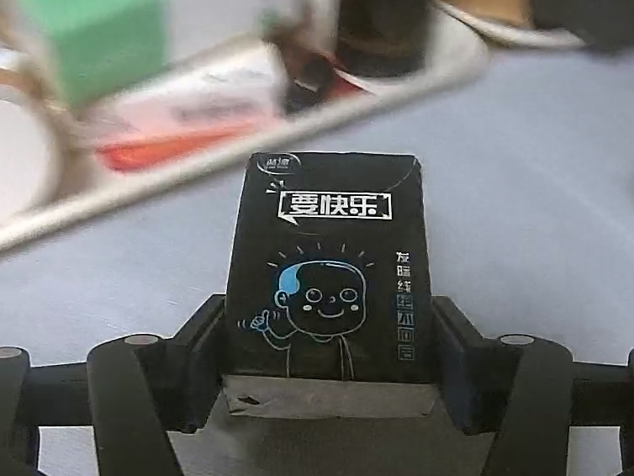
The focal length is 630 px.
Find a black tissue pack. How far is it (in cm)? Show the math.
Location: (329, 268)
Endpoints: (229, 267), (428, 267)
Size in pixels = 428 − 229 = 199 px
Physical size ≈ 4.6 cm
Depth = focal length × physical size / size in pixels = 630 × 4.6 / 199 = 14.6 cm
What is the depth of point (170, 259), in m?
0.239
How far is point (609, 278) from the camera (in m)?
0.243
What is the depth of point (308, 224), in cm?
15.0
